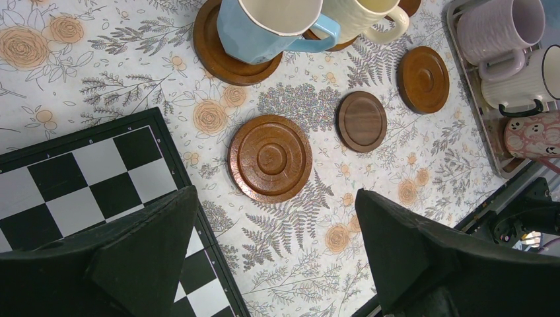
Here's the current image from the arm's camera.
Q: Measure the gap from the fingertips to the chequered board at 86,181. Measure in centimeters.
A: 21.5 centimeters.
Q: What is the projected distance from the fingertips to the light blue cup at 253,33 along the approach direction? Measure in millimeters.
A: 163 millimeters.
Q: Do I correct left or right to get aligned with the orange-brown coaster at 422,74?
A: Right.
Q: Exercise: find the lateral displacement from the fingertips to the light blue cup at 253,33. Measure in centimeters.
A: Left by 2.2 centimeters.
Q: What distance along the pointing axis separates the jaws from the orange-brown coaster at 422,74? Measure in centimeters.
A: 32.5 centimeters.
